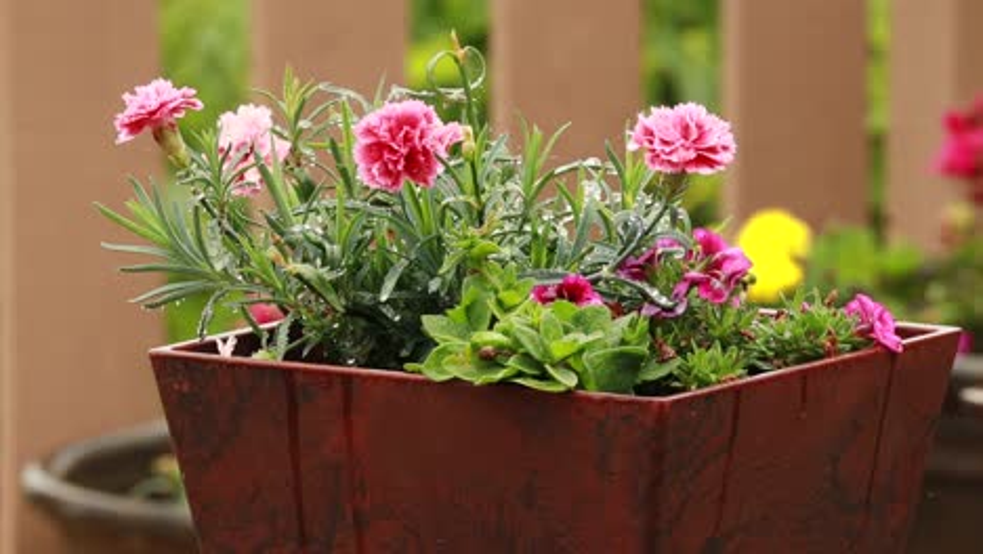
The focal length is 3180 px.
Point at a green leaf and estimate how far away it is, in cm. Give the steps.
Location: (614, 368)
Endpoints: (584, 378), (647, 353)
Size in pixels = √((647 − 584)² + (378 − 353)²) = 68 px
Physical size ≈ 2.4 cm
Distance from the camera = focal length × physical size / size in pixels = 3180 × 2.4 / 68 = 112.2 cm
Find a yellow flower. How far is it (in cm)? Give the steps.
Location: (774, 252)
Endpoints: (771, 301), (776, 208)
Size in pixels = √((776 − 771)² + (301 − 208)²) = 93 px
Physical size ≈ 5.9 cm
Distance from the camera = focal length × physical size / size in pixels = 3180 × 5.9 / 93 = 201.7 cm
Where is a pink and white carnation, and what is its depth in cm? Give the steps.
Location: (402, 145)
Endpoints: (356, 162), (461, 126)
Size in pixels = √((461 − 356)² + (162 − 126)²) = 111 px
Physical size ≈ 4.0 cm
Distance from the camera = focal length × physical size / size in pixels = 3180 × 4.0 / 111 = 114.6 cm
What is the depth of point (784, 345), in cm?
117.4
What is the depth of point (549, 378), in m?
1.094
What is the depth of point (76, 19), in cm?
207.9
